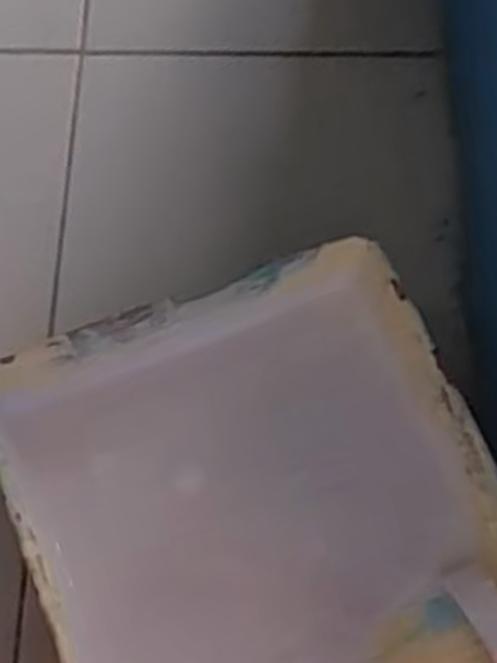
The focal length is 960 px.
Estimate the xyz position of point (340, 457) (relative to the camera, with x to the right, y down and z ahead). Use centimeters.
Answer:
(6.0, 8.1, 61.5)

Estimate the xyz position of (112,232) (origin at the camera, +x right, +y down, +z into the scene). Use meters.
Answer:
(-0.110, -0.078, 0.786)

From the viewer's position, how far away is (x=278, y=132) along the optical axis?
817 millimetres

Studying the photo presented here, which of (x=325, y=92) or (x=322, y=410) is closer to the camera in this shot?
(x=322, y=410)

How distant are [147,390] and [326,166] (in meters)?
0.261

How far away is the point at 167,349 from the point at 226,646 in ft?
0.666

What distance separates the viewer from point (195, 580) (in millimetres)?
600

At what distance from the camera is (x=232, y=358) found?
65.0 cm

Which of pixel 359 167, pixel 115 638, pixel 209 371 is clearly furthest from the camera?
pixel 359 167

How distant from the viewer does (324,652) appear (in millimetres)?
572

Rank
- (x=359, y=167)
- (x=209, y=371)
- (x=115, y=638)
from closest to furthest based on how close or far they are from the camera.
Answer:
(x=115, y=638) < (x=209, y=371) < (x=359, y=167)

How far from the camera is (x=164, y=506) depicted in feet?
2.035

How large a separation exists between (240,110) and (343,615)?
435 millimetres

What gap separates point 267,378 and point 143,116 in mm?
289

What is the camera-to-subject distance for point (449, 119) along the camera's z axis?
2.598ft

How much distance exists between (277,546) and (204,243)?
11.05 inches

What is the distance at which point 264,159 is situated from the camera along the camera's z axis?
2.652 feet

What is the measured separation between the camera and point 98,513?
62.0 centimetres

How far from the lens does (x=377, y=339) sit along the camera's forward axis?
0.627 meters

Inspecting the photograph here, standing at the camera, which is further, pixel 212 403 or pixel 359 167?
pixel 359 167

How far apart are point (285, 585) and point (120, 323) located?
197 mm

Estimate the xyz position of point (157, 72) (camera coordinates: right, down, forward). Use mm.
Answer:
(-76, -213, 832)

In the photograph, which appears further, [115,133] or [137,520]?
[115,133]
